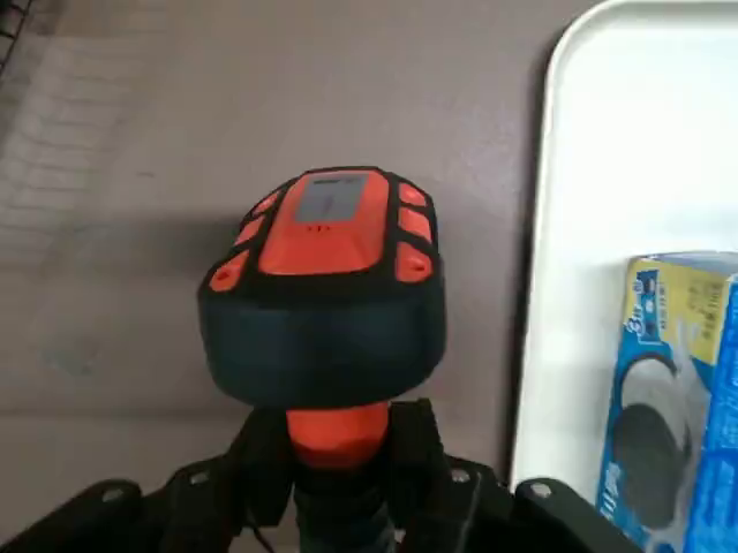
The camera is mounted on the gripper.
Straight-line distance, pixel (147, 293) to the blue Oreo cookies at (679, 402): 25.6 cm.
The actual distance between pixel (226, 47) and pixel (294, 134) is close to 5.3 cm.
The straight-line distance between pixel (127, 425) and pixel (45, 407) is 5.0 cm.
